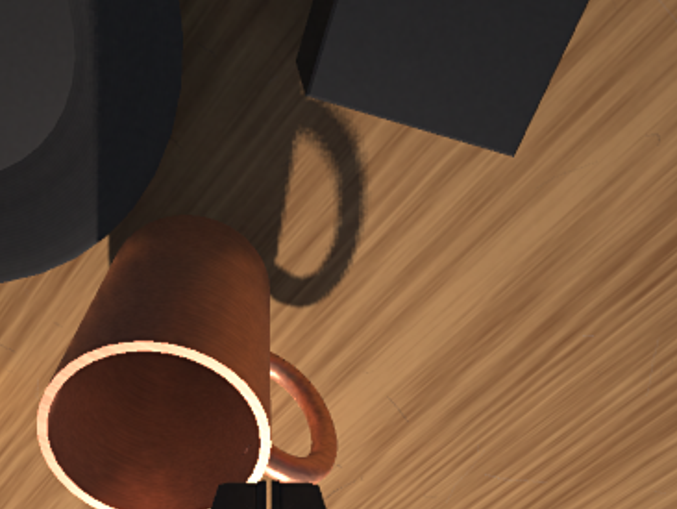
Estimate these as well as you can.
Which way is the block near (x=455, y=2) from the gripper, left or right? right
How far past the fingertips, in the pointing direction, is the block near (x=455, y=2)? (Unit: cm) 9.1
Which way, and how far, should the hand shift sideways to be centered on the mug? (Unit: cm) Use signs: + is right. -3.9
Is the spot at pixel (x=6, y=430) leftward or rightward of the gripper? left
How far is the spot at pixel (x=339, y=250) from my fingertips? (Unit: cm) 16.3
